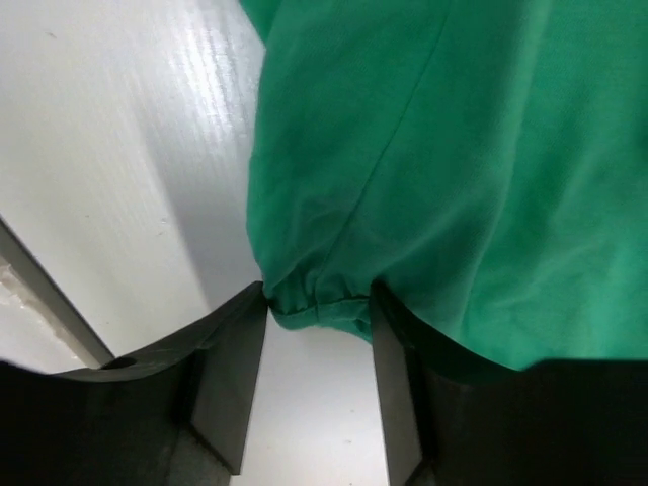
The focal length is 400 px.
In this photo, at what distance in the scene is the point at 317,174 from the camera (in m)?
0.114

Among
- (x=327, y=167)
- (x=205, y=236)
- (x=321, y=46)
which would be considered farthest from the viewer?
(x=205, y=236)

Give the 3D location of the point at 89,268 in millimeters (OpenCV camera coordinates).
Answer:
(-96, 11, 155)

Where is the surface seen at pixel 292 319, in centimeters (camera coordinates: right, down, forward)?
(-1.5, 2.9, 14.6)

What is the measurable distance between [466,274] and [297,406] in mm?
144

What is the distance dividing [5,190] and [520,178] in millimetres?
163

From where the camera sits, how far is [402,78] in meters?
0.096

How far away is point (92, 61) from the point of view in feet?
0.321

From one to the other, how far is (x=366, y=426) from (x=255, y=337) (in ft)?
0.469

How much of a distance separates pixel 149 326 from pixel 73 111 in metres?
0.105

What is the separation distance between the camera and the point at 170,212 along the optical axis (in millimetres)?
131

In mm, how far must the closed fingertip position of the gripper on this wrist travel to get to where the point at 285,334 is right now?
37

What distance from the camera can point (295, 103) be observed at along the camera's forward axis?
10.1 centimetres

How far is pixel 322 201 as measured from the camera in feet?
0.387

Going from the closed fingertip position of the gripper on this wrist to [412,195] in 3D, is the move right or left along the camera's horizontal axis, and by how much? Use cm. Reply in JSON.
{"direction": "right", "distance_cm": 2.8}

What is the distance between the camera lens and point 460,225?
116mm

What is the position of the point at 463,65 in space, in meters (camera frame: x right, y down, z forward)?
(0.030, -0.040, 0.091)

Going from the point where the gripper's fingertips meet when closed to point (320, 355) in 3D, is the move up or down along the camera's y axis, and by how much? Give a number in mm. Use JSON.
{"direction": "down", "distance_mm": 35}

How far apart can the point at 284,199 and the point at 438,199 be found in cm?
4.5

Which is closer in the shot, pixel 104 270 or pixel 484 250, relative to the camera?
pixel 484 250

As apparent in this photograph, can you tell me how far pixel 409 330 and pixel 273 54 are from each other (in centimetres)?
7.3

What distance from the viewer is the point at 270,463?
0.990ft

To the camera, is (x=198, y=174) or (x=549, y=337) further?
(x=549, y=337)

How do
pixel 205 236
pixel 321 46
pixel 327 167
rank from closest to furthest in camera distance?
1. pixel 321 46
2. pixel 327 167
3. pixel 205 236

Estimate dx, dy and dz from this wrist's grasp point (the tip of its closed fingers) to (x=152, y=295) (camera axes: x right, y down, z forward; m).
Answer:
(-0.069, 0.004, 0.014)

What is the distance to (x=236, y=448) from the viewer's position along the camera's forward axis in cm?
10.5
